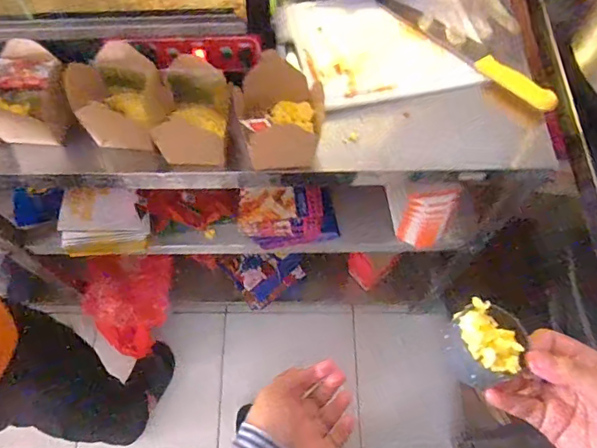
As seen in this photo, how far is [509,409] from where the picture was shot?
349 millimetres

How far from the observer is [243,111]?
71.3cm

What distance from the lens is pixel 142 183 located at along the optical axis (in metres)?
0.750

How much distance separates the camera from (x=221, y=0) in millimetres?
708

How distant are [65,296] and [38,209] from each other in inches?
12.89

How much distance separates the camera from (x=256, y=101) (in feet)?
2.340

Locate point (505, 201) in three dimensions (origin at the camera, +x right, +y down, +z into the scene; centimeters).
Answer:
(40.0, -4.4, 92.1)

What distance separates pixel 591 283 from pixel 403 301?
0.599m

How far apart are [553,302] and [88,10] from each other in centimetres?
95.2

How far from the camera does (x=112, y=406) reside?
131.1 centimetres

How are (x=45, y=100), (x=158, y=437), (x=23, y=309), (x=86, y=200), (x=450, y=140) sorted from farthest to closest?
1. (x=158, y=437)
2. (x=23, y=309)
3. (x=86, y=200)
4. (x=450, y=140)
5. (x=45, y=100)

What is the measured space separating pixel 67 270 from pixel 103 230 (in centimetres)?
39.8

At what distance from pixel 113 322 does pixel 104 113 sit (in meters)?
0.813

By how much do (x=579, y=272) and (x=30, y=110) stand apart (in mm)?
945

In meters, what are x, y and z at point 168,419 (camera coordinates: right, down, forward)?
(-0.390, 0.586, 1.390)

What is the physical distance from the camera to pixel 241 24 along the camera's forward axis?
0.713 meters

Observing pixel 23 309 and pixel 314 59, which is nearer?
pixel 314 59

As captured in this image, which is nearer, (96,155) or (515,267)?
(96,155)

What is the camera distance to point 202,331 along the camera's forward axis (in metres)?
1.453

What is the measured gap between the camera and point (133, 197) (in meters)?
0.925

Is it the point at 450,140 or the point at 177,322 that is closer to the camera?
the point at 450,140

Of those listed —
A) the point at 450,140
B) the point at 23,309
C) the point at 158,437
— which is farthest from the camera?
the point at 158,437

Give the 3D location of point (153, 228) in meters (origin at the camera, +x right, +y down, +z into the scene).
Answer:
(-0.301, 0.009, 0.963)
